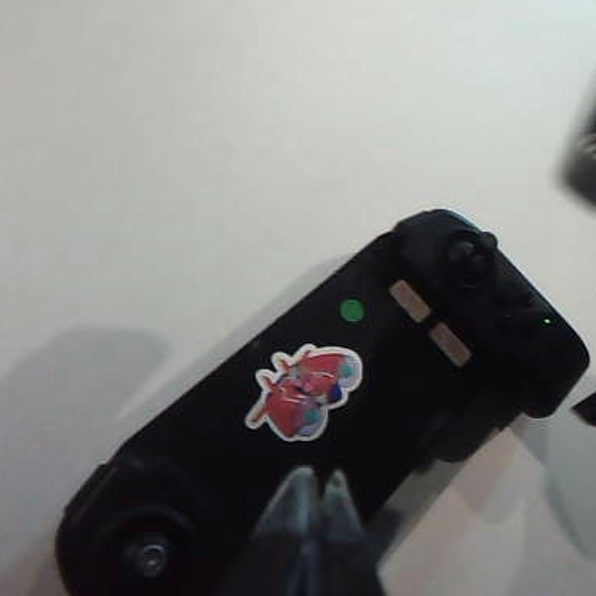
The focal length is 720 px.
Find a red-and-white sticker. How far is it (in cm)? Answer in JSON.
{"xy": [312, 381], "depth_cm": 28.4}
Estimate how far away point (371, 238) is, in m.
0.359
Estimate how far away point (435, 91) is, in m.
0.420
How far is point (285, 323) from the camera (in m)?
0.294
